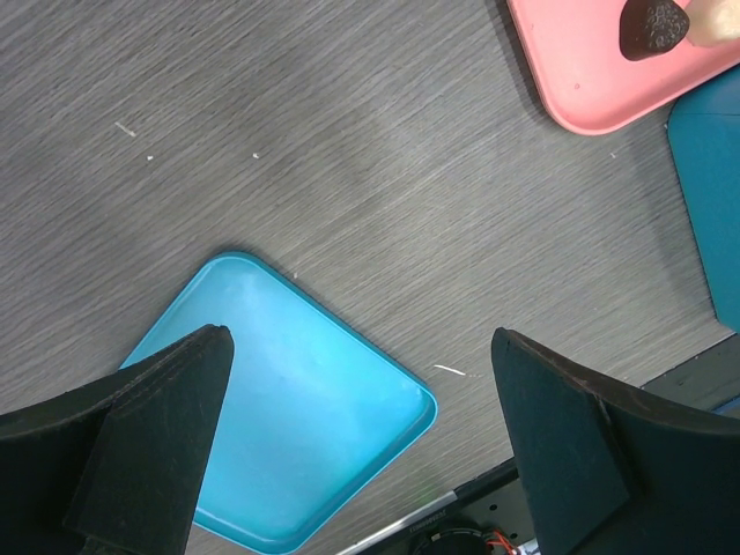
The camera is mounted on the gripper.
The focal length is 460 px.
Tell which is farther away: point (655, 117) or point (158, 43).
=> Point (655, 117).
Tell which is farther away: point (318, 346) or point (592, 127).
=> Point (318, 346).
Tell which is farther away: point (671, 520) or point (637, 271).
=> Point (637, 271).
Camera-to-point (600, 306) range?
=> 307 mm.
